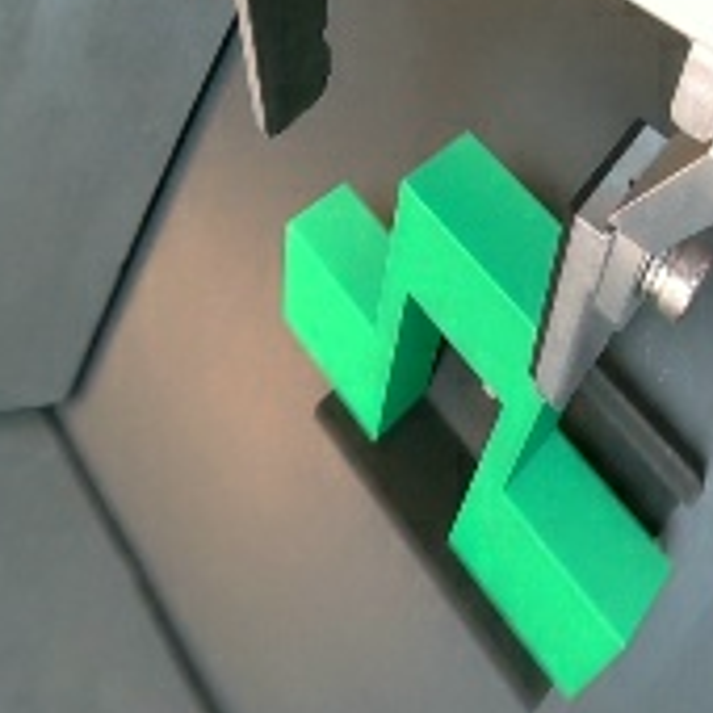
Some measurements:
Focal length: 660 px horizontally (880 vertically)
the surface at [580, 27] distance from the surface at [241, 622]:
26 cm
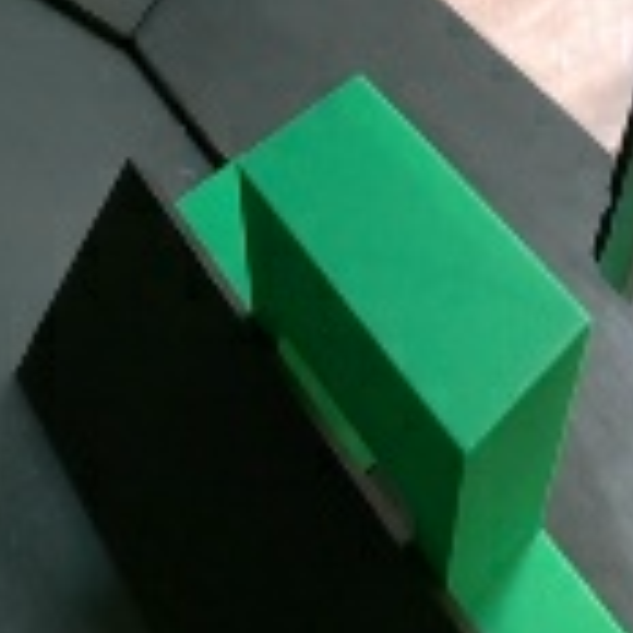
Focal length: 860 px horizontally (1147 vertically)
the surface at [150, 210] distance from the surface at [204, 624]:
7 cm
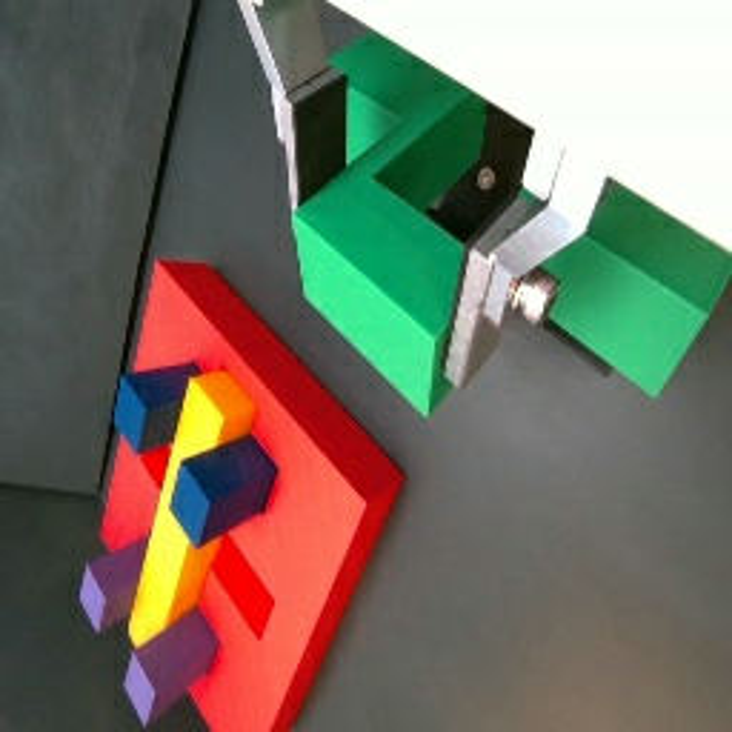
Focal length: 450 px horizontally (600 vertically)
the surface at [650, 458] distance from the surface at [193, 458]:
26 cm
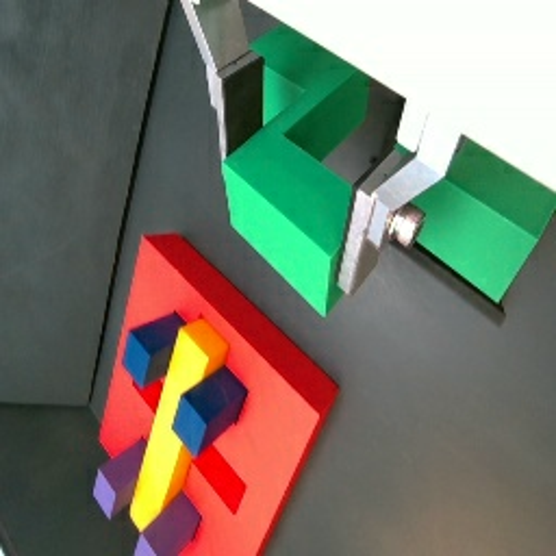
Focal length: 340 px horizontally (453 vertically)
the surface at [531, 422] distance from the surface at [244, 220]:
25 cm
